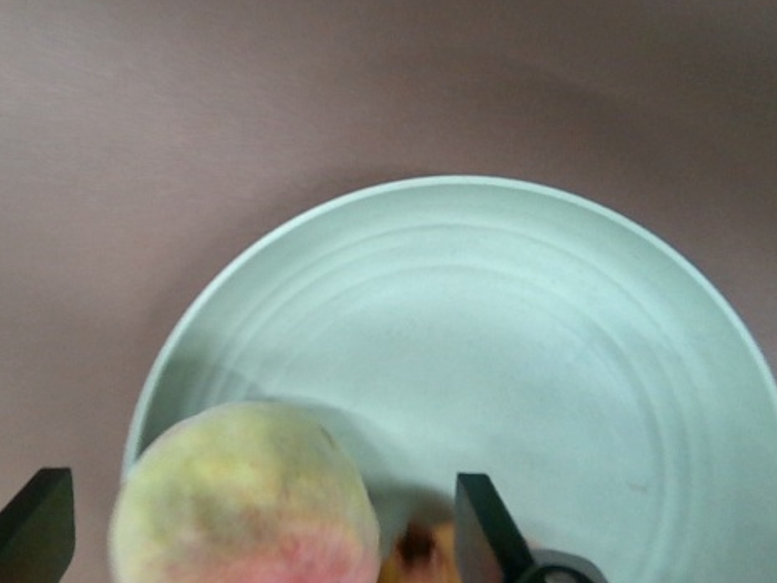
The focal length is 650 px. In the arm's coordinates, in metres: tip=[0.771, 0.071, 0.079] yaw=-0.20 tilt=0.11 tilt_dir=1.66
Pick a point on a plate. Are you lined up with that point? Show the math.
Plate: pixel (496, 327)
Where the gripper would land: (280, 441)
Offset right in the picture ≈ 0.078 m
Offset up in the picture ≈ 0.030 m
Picture right, in the arm's axes = (cos(yaw), sin(yaw)) = (cos(-0.20), sin(-0.20)) = (0.980, -0.199)
Picture up, in the arm's axes = (-sin(yaw), cos(yaw)) = (0.199, 0.980)
Move = offset right × picture right + offset up × picture up = 0.078 × (0.980, -0.199) + 0.030 × (0.199, 0.980) = (0.082, 0.014) m
Goal = tip + move = (0.771, 0.071) + (0.082, 0.014) = (0.853, 0.085) m
Distance to move = √(0.082² + 0.014²) = 0.083 m
Lined up (within 0.02 m)? 0.083 ≥ 0.02, so no
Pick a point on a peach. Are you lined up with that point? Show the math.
Peach: pixel (246, 525)
Where the gripper would land: (280, 441)
Offset right in the picture ≈ -0.008 m
Offset up in the picture ≈ -0.019 m
Picture right, in the arm's axes = (cos(yaw), sin(yaw)) = (cos(-0.20), sin(-0.20)) = (0.980, -0.199)
Picture up, in the arm's axes = (-sin(yaw), cos(yaw)) = (0.199, 0.980)
Move = offset right × picture right + offset up × picture up = -0.008 × (0.980, -0.199) + (-0.019) × (0.199, 0.980) = (-0.012, -0.017) m
Goal = tip + move = (0.771, 0.071) + (-0.012, -0.017) = (0.759, 0.054) m
Distance to move = √((-0.012)² + (-0.017)²) = 0.021 m
Lined up (within 0.02 m)? 0.021 ≥ 0.02, so no
